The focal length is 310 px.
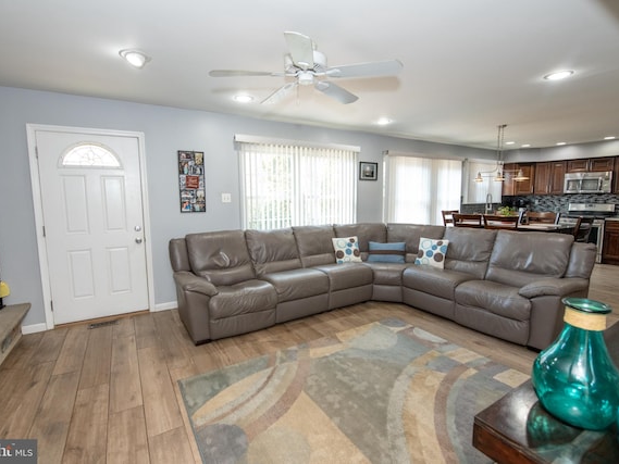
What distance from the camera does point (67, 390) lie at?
2227 millimetres

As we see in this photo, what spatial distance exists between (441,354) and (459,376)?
0.33 metres

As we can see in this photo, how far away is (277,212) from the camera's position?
4.52 meters

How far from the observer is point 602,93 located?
3274 mm

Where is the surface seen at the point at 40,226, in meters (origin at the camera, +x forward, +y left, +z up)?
(3.15, 2.73, 0.05)

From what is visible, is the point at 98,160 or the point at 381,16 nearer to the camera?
the point at 381,16

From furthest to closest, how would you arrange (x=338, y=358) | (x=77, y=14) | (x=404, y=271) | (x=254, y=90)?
(x=404, y=271), (x=254, y=90), (x=338, y=358), (x=77, y=14)

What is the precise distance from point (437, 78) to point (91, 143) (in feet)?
11.7

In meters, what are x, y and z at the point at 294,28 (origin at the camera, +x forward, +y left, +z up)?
(1.97, 0.10, 1.30)

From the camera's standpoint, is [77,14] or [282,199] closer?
[77,14]

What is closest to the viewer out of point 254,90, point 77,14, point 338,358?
point 77,14

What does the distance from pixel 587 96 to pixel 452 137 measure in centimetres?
247

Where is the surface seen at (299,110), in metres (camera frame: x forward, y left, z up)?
(3.85, 0.12, 1.51)

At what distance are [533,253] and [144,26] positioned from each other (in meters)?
3.98

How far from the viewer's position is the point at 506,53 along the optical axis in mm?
2331

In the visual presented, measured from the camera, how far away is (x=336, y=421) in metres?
1.88

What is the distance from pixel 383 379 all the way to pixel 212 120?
11.4ft

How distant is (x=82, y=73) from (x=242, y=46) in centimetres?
149

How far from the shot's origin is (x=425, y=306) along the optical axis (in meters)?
3.58

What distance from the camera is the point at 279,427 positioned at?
1.84 meters

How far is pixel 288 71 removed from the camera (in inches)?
79.6

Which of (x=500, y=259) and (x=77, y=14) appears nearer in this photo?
(x=77, y=14)

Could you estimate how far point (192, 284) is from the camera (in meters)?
2.85
